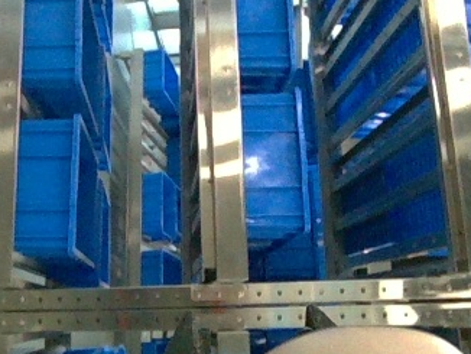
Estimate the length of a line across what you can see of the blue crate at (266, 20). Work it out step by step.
Actual size ≈ 14.3 cm
Edges: (237, 24), (291, 18)
Size in the image = √((291 - 237)² + (24 - 18)²) = 54 px
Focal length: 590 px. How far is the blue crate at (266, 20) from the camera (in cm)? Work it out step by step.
Distance from the camera = focal length × actual size / size in the image = 590 × 14.3 / 54 = 156.2 cm
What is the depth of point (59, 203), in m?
1.44
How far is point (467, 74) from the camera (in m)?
1.32
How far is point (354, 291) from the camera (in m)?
1.41
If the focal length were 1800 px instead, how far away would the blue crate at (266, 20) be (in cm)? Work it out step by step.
Distance from the camera = focal length × actual size / size in the image = 1800 × 14.3 / 54 = 476.7 cm
